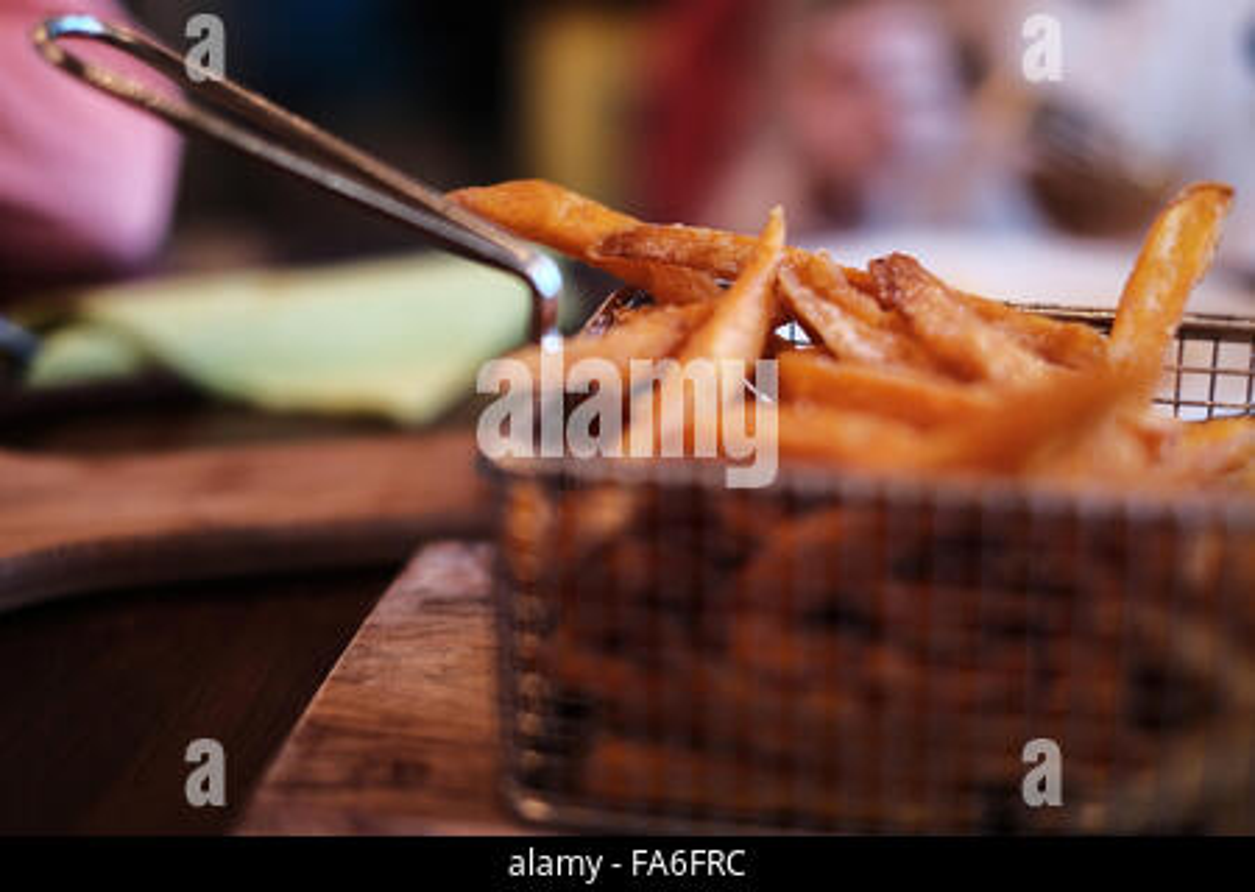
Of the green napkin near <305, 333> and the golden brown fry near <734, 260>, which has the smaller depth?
the golden brown fry
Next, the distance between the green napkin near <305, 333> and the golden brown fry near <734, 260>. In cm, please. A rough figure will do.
24 cm
